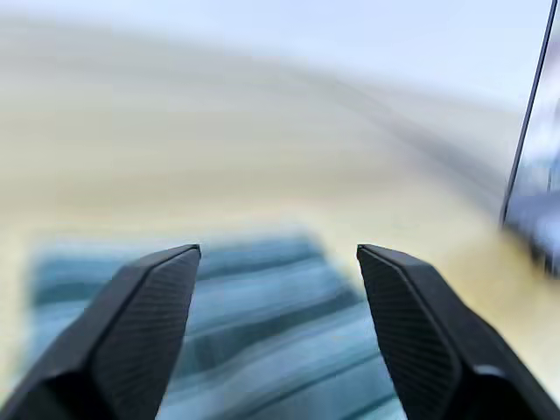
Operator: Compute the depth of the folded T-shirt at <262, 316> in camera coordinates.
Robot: 0.158 meters
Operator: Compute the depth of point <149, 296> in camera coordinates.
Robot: 0.066 meters
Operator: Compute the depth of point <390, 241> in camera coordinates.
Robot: 0.239 meters
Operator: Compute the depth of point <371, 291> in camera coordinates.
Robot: 0.091 meters
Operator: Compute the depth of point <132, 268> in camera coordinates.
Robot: 0.069 meters
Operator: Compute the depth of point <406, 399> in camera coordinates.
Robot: 0.069 meters
